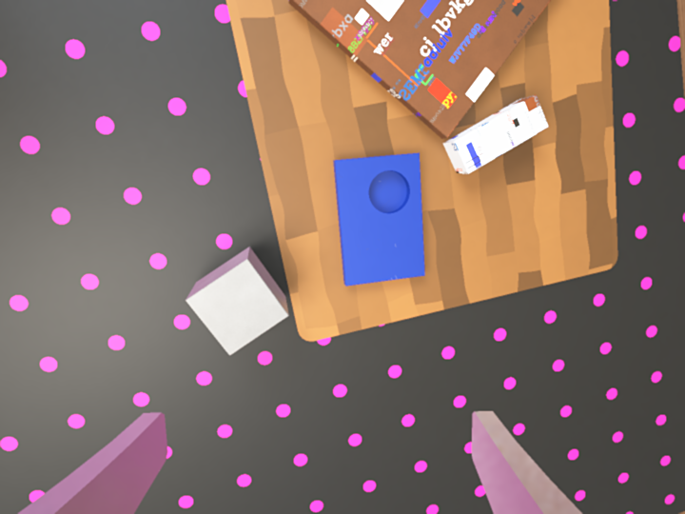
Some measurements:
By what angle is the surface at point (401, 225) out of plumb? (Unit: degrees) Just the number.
90

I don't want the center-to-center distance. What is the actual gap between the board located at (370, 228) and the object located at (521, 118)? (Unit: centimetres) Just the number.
3

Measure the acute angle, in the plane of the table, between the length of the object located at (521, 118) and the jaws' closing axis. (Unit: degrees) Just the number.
28

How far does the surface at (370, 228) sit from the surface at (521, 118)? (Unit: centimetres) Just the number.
16

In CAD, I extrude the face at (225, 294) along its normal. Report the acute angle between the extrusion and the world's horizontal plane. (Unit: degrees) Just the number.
90

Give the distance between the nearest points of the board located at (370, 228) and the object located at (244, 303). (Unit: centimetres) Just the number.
6

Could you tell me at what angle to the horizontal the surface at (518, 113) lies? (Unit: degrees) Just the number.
1

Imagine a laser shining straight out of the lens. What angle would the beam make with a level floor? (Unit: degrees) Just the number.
75

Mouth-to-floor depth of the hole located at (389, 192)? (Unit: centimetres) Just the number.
1

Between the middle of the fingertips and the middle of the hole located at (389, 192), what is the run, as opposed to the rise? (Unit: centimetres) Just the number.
11

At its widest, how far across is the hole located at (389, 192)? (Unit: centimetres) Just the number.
4

